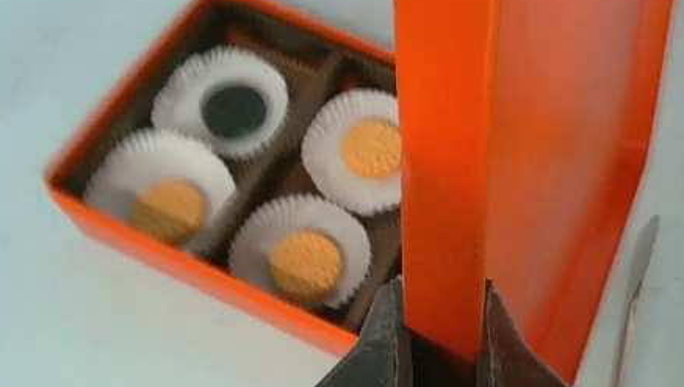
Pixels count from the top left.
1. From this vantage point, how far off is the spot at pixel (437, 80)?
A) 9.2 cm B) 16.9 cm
A
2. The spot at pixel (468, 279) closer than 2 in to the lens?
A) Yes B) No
B
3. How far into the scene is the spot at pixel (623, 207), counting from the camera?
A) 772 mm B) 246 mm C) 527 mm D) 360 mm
D
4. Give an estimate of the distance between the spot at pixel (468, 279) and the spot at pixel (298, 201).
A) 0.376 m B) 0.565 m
A
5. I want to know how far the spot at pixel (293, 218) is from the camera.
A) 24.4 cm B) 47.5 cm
B
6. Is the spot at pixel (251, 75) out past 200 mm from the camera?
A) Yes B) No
A
